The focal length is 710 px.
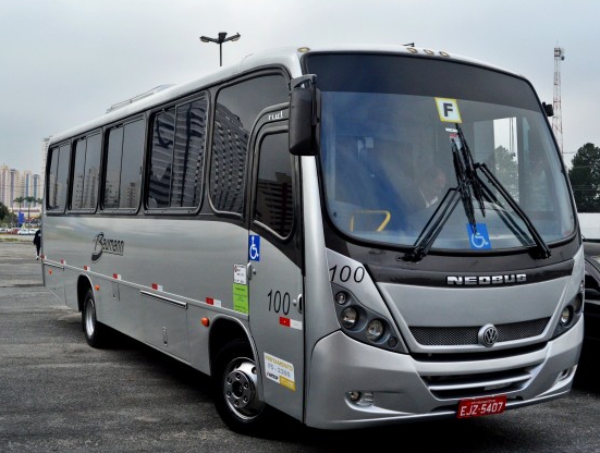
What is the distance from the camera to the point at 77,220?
413 inches

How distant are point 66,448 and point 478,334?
10.7ft

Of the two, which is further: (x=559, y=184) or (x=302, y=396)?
(x=559, y=184)

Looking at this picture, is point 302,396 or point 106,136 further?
point 106,136

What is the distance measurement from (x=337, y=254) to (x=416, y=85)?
1.49 metres

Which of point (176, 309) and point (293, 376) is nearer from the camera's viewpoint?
point (293, 376)

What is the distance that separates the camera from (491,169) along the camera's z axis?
5.25 meters

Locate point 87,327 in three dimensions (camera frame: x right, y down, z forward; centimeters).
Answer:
(-306, 145, 1032)

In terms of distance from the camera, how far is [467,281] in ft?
15.5

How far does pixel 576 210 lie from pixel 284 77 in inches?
101

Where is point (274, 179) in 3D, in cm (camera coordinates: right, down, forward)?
(-18, -35, 523)

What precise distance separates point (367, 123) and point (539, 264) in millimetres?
1599

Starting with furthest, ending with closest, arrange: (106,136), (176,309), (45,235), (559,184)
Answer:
(45,235), (106,136), (176,309), (559,184)

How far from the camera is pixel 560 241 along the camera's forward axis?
533 cm

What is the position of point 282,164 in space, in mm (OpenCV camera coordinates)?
(-125, -442, 5139)

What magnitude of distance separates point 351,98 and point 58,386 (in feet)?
15.7

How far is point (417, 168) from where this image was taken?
4.97 m

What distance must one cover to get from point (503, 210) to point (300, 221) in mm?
1490

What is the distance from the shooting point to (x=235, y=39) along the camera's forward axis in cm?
2451

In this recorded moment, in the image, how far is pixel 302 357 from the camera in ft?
15.6

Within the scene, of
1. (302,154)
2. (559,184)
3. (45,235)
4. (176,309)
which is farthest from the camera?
(45,235)

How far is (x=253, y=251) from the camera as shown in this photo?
5.46 m

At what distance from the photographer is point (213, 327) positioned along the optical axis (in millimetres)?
6192
